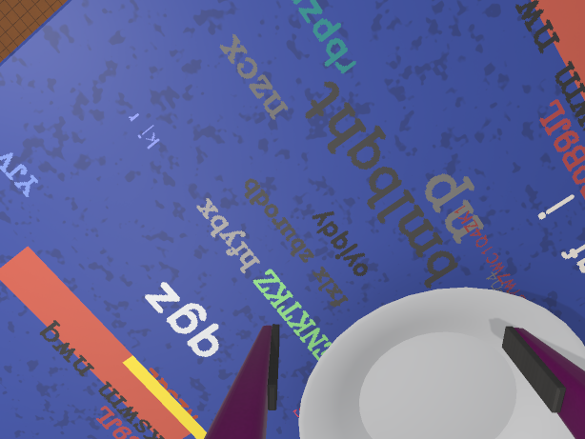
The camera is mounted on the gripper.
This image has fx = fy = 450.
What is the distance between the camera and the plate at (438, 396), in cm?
About 25.3 centimetres from the camera.

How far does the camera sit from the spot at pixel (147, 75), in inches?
I'd estimate 8.3 inches.

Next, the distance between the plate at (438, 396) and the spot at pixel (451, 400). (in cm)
Just about 0.8 centimetres.

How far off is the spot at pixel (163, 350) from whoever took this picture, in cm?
Close to 25.1 centimetres.

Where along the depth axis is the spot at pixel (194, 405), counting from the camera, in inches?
The depth is 10.3 inches.

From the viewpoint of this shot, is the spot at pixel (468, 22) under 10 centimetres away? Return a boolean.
false

